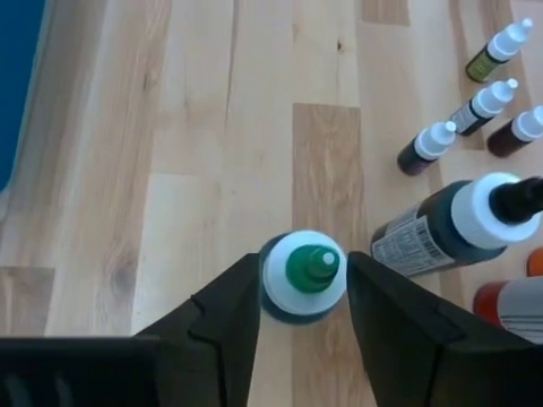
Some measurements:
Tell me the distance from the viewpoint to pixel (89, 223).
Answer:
Approximately 21.0 cm.
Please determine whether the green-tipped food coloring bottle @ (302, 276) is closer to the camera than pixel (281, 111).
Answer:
Yes.
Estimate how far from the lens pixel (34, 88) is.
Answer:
Approximately 23.2 cm.
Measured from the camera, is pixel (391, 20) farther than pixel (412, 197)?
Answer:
Yes.
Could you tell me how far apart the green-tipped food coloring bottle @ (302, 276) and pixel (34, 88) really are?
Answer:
Approximately 22.2 cm.
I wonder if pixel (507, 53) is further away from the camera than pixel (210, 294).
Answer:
Yes.
